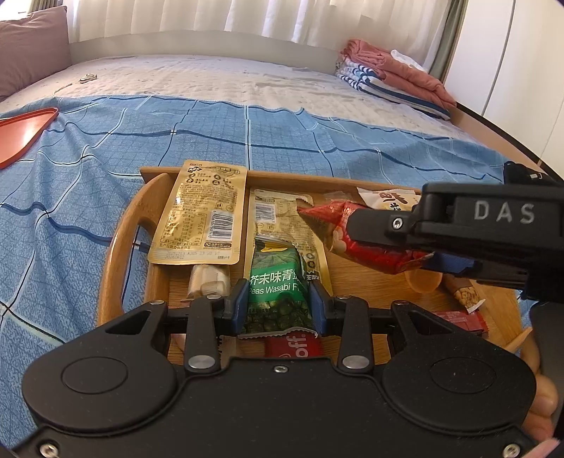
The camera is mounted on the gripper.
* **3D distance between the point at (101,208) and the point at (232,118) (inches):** 11.4
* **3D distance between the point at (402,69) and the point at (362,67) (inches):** 7.6
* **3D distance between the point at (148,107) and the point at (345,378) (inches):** 20.4
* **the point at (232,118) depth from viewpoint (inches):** 16.7
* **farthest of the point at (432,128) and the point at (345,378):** point at (432,128)
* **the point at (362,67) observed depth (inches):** 41.6
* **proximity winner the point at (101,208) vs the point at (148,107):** point at (101,208)
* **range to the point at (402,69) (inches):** 37.7
